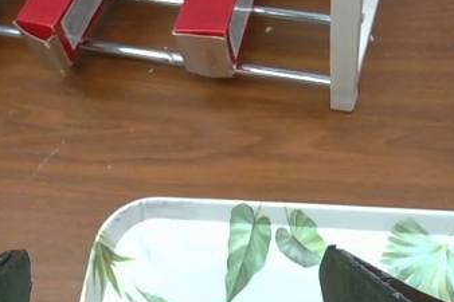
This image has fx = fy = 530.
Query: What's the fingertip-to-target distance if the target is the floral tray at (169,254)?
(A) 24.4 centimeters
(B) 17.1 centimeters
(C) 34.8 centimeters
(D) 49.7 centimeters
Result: (A) 24.4 centimeters
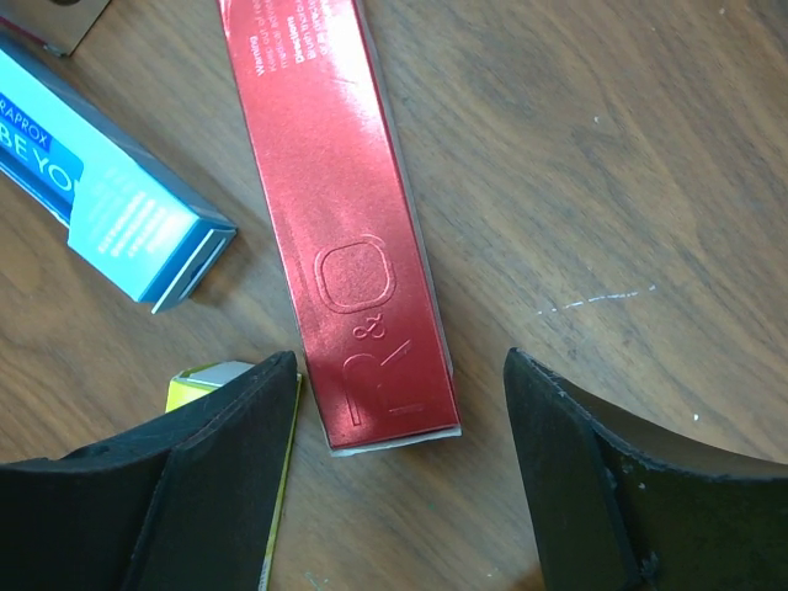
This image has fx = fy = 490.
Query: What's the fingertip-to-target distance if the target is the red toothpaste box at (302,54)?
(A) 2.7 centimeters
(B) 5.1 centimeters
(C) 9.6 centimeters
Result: (C) 9.6 centimeters
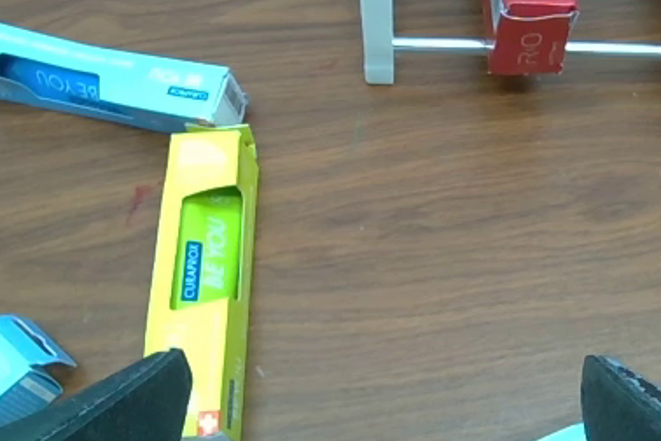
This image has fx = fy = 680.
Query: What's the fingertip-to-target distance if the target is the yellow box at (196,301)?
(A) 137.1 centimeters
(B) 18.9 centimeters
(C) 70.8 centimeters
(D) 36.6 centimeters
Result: (B) 18.9 centimeters
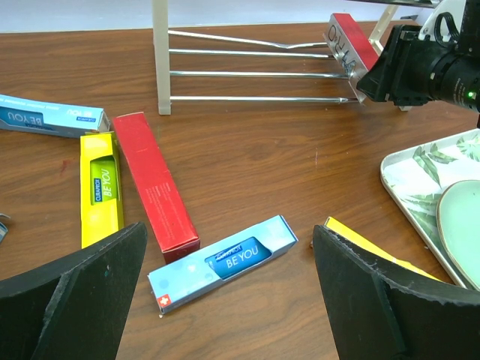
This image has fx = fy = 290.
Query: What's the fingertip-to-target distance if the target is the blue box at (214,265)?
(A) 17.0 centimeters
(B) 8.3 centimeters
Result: (A) 17.0 centimeters
